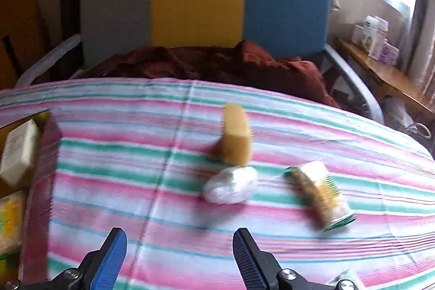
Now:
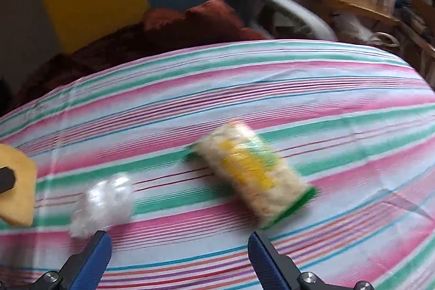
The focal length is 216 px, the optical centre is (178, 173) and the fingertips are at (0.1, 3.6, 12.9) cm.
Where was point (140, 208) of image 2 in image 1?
[254, 196]
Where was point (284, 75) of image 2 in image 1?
[347, 141]
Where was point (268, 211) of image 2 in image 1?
[331, 219]
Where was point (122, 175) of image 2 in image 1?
[251, 170]
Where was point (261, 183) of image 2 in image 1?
[331, 202]
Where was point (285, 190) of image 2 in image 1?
[341, 211]
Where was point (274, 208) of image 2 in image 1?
[335, 218]
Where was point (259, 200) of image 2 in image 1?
[328, 211]
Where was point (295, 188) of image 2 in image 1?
[346, 211]
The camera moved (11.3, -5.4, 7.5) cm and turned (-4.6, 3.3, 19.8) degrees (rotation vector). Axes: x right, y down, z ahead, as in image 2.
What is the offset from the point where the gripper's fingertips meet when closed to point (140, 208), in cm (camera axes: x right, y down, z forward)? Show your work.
In image 1: (254, 196)
Lens distortion: small
Corrected for the turn = (254, 196) rotated by (4.6, -3.3, -19.8) degrees = (241, 154)
Disparity in x = 241 - 140 = 101 px
Pixels from centre = 241 - 178 = 63 px
Depth = (focal length · move right - pixels from centre · move ahead) / disparity = (216 · 11.3 - 63 · 7.5) / 101 = (2440.8 - 472.5) / 101 = 1968.3 / 101 = 19.5 cm
Right of the camera = (x - centre x) · depth / focal length = (140 - 178) · 19.5 / 216 = -3.4 cm
Down from the camera = (y - centre y) · depth / focal length = (208 - 173) · 19.5 / 216 = 3.2 cm
From the fingertips = (right, down, depth) - fingertips = (-3.4, 3.2, 19.5) - (0.1, 3.6, 12.9) = (-3.5, -0.4, 6.6) cm
Between the fingers? no
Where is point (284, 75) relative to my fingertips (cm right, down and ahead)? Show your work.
In image 1: (347, 141)
Lens distortion: too large to triangulate
Depth ≈ 24.3 cm
Right of the camera ≈ 14.2 cm
Down from the camera ≈ -13.2 cm
From the fingertips = (right, down, depth) - fingertips = (14.2, -13.2, 24.3) - (0.1, 3.6, 12.9) = (14.1, -16.8, 11.4) cm
Between the fingers? no
